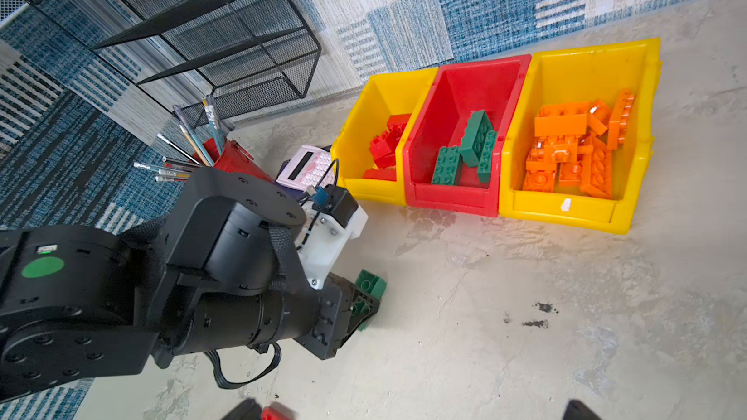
For the calculator versus the red bin at pixel 475,86, closer to the camera is the red bin.
The longest side of the yellow bin at pixel 575,75 is approximately 181 millimeters.
From where the picture was taken, the yellow bin at pixel 575,75 is about 347 millimeters away.
The actual distance between the calculator at pixel 303,171 and the green brick at pixel 478,127 is close to 304 millimeters.
